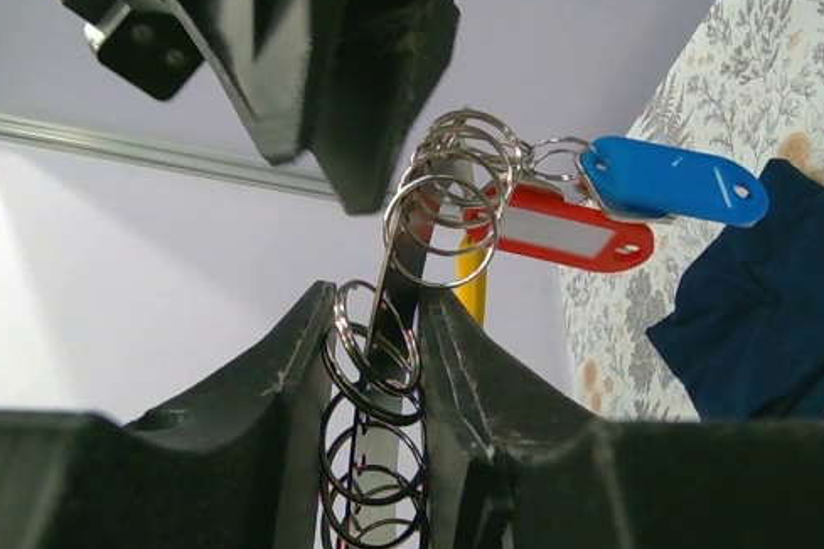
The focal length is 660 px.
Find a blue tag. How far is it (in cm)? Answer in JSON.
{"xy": [673, 179], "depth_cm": 15.5}
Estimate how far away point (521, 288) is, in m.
1.02
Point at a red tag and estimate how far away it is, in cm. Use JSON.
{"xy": [563, 233], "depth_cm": 15.3}
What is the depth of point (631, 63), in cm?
84.8
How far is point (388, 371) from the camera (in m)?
0.12
